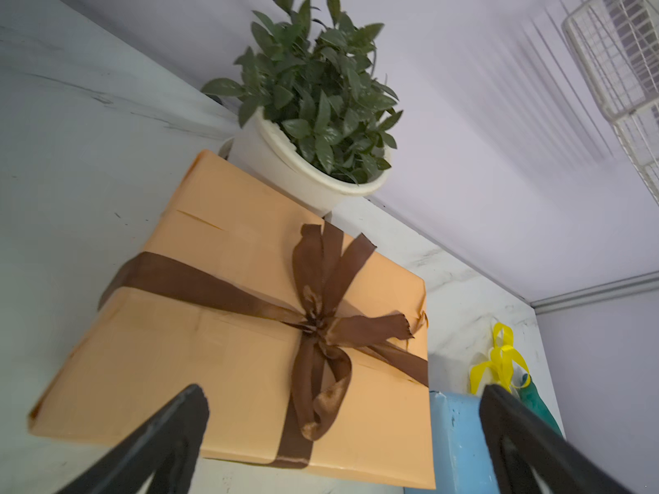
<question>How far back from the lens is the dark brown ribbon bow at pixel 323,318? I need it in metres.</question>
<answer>The depth is 0.184 metres.</answer>
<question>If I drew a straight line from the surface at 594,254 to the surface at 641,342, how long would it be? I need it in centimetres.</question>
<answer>Best guess: 23.3 centimetres.</answer>
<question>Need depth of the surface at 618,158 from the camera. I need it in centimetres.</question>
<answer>39.7 centimetres from the camera.</answer>
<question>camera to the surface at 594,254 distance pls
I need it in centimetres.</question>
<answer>That's 58.8 centimetres.</answer>
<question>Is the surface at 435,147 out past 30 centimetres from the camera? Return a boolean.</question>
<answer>true</answer>
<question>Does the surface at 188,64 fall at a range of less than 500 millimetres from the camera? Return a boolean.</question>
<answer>true</answer>
